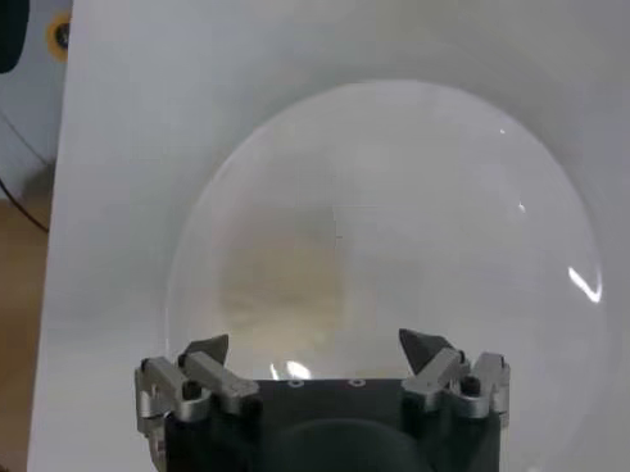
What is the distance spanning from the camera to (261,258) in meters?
0.282

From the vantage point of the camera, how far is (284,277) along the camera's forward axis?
0.287m

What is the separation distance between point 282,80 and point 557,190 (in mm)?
211

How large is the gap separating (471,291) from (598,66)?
0.694 ft

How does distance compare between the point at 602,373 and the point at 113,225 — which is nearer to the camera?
the point at 113,225

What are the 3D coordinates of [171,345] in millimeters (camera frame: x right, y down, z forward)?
(-92, 70, 264)

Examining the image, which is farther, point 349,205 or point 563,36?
point 563,36

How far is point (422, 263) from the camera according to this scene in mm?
311

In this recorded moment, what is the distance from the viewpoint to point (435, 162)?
12.04 inches

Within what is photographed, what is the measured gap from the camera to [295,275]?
0.289m

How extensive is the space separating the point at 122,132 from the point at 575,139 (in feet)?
1.116

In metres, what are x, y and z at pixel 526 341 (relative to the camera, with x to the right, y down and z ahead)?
(0.162, 0.081, 0.328)

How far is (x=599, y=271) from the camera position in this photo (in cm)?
31.8

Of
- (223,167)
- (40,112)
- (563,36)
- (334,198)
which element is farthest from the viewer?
(40,112)

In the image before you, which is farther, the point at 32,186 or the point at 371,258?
the point at 32,186

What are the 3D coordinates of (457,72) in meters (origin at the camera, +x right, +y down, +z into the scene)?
(0.106, -0.122, 0.322)

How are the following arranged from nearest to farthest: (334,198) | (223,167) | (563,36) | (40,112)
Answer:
(223,167) → (334,198) → (563,36) → (40,112)

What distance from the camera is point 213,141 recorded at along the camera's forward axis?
28.1 cm

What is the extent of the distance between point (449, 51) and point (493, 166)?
3.61 inches

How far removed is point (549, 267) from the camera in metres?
0.323

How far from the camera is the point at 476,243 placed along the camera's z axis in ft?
1.049

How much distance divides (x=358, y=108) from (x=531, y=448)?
28.8 cm

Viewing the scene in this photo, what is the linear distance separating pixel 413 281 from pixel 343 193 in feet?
0.272
